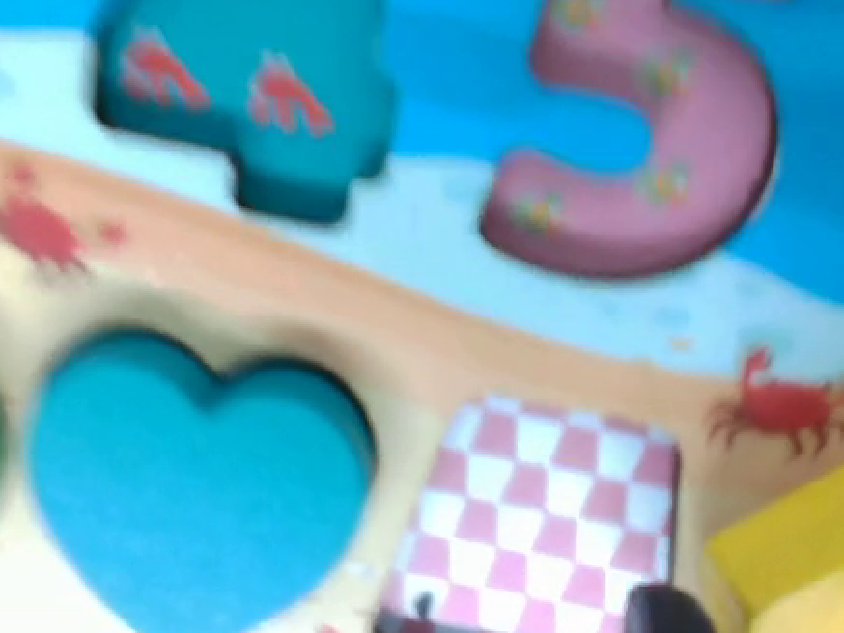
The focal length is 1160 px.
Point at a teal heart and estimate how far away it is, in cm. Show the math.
Location: (199, 496)
Edge pixels: (31, 469), (353, 530)
Apparent size = sqrt((353 - 31)**2 + (530 - 469)**2) = 328 px
True size ~ 3.2 cm
Distance = focal length * true size / apparent size = 1160 * 3.2 / 328 = 11.3 cm
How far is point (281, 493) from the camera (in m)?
0.114
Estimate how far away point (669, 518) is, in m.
0.125
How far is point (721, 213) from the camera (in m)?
0.111
